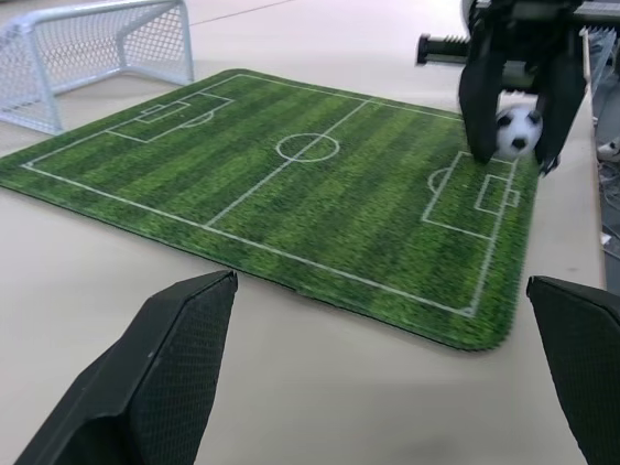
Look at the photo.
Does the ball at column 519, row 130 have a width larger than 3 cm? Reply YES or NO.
NO.

